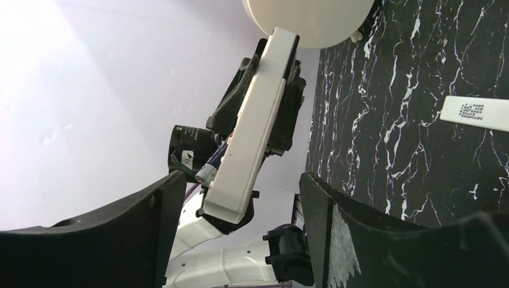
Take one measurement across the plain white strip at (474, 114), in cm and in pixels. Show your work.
Actual size ~ 2.9 cm
Opposite edges: (473, 125), (477, 98)
Size in the image = sqrt((477 - 473)**2 + (125 - 98)**2) = 27 px
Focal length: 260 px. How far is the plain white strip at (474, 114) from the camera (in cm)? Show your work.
Distance from the camera = focal length * actual size / size in the image = 260 * 2.9 / 27 = 27.9 cm
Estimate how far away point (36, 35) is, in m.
0.659
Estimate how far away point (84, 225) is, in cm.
7.2
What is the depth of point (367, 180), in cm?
44.9
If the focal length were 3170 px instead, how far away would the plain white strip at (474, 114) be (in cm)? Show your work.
Distance from the camera = focal length * actual size / size in the image = 3170 * 2.9 / 27 = 340.5 cm
